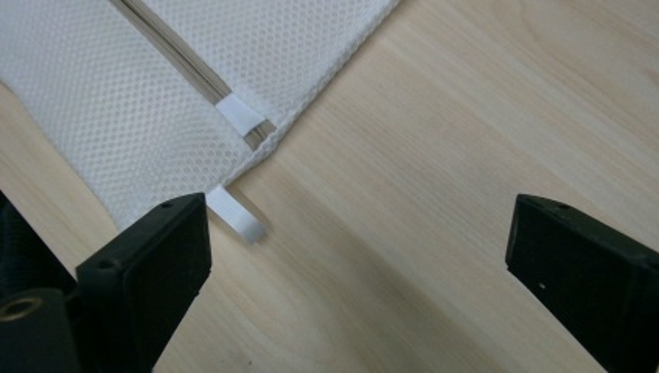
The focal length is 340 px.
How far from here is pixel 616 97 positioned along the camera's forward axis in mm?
158

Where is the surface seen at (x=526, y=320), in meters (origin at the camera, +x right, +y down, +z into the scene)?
(0.084, 0.057, 0.142)

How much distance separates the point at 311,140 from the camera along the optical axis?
0.547ft

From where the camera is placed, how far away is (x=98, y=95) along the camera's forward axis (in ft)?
0.595

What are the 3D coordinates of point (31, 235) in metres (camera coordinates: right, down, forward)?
(-0.159, 0.026, 0.179)

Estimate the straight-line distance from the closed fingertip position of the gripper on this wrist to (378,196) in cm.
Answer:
4.8

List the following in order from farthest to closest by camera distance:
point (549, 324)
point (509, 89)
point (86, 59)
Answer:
1. point (86, 59)
2. point (509, 89)
3. point (549, 324)

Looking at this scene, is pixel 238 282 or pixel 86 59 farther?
pixel 86 59

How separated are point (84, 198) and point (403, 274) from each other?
0.534ft

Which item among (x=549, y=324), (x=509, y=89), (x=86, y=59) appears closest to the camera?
(x=549, y=324)

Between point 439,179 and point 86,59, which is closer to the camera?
point 439,179

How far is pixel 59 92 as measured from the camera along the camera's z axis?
0.184 meters

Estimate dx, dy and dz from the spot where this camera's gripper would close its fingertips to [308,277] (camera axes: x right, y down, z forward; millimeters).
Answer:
(-18, 35, 42)

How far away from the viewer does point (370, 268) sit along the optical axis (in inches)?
5.99

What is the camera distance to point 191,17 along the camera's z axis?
185mm

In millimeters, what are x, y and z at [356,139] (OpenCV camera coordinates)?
(14, -23, 165)

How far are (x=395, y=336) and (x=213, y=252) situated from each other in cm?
9.1

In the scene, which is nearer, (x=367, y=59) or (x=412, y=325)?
(x=412, y=325)

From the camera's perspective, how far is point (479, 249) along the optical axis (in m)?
0.150

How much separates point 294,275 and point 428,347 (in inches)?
2.57

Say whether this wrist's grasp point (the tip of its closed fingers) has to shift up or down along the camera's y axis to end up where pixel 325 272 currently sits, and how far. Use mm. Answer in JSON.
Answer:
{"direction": "down", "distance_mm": 33}

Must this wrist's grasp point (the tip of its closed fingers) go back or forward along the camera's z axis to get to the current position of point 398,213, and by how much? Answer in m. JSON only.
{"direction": "forward", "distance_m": 0.044}

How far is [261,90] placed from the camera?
0.571 feet

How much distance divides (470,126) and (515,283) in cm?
7.4

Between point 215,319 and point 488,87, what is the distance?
0.557 ft

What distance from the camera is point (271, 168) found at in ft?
0.544

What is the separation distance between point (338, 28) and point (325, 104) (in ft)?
0.140
